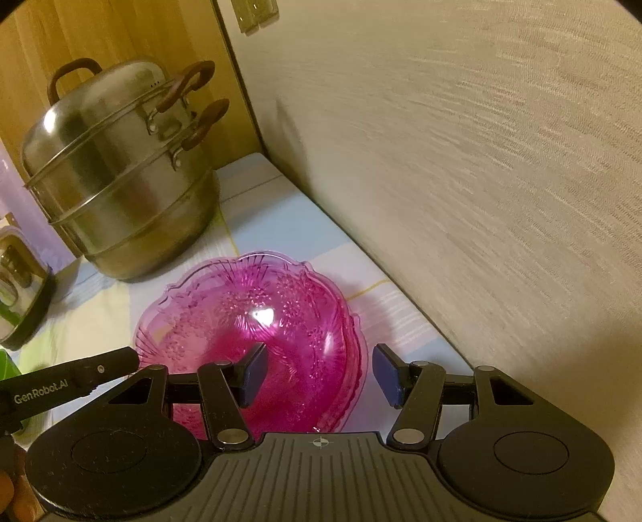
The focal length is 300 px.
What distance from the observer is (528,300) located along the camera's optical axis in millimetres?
132

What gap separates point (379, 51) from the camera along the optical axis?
0.142 meters

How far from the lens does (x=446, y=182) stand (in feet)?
0.518

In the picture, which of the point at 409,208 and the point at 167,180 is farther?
the point at 167,180

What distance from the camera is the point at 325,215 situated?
38.3 centimetres

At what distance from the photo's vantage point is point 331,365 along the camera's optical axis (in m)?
0.206

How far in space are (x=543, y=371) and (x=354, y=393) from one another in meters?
0.120

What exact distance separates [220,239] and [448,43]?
373 mm

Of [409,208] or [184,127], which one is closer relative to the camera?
[409,208]

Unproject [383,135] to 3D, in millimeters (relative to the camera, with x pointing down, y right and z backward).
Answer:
(-101, 47, -194)

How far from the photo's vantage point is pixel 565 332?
11.1 centimetres

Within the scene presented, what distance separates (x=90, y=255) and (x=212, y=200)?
20.8 cm

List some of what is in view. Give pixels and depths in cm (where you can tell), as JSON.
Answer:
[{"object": "tall steel steamer pot", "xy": [120, 180], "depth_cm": 28.9}, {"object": "container", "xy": [20, 281]}]

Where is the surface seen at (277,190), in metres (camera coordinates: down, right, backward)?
(-0.136, -0.064, -0.456)

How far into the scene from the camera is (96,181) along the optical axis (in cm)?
27.3

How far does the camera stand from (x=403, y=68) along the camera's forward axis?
135 millimetres

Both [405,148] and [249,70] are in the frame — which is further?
[249,70]

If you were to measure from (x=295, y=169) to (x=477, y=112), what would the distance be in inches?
14.83
